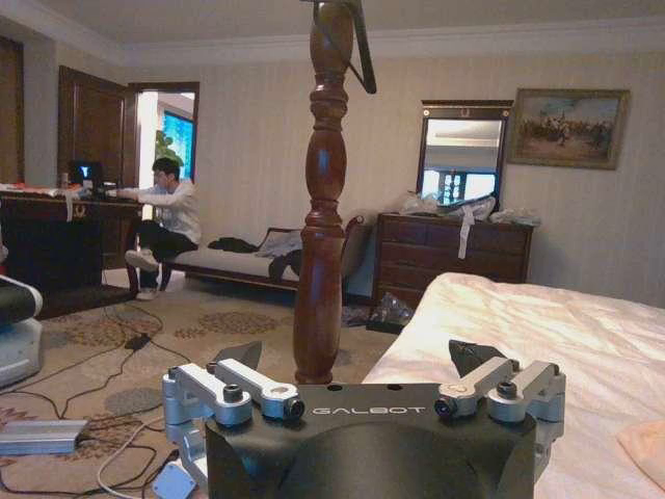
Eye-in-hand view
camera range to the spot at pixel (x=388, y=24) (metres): 3.54
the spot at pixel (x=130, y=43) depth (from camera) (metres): 4.51
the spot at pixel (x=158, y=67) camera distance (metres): 4.51
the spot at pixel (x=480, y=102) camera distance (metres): 3.49
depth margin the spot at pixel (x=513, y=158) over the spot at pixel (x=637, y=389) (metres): 2.83
